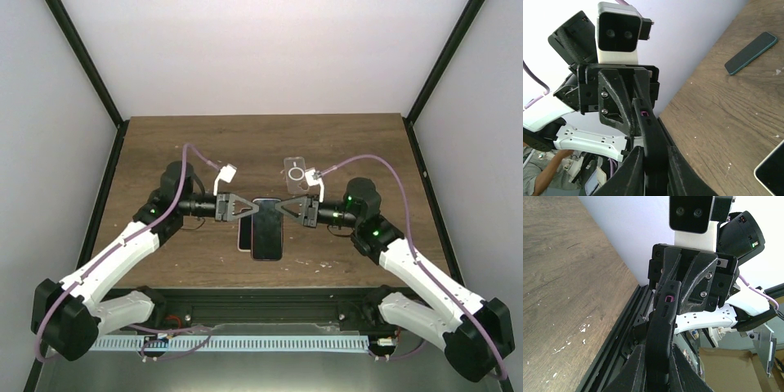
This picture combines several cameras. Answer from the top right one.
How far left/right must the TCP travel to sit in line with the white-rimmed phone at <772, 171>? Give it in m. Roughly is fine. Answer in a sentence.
The left/right gap between the gripper fingers and the white-rimmed phone at <772, 171> measures 0.20 m to the right.
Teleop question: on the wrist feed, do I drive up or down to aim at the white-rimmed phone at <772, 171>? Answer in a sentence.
In my own camera frame, to point at the white-rimmed phone at <772, 171> I have to go down.
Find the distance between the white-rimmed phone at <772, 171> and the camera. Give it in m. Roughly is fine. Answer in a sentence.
The estimated depth of the white-rimmed phone at <772, 171> from the camera is 0.27 m.
